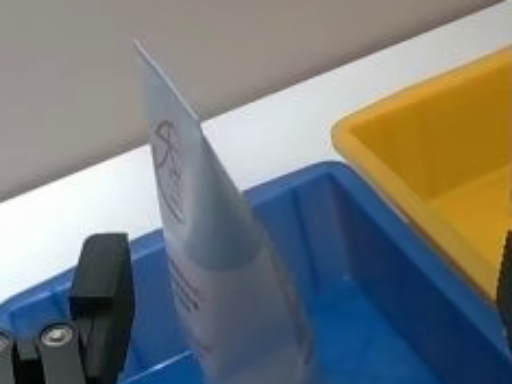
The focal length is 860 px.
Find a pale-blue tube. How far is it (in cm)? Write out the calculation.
Pixel: (225, 286)
Edges: (167, 263), (259, 223)
Size in pixels = sqrt((259 - 167)**2 + (263 - 223)**2) = 100 px
Actual size ~ 3.3 cm
Distance from the camera = focal length * actual size / size in pixels = 860 * 3.3 / 100 = 28.4 cm
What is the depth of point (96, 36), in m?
0.514
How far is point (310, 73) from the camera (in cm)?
60.1
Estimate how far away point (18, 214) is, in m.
0.517
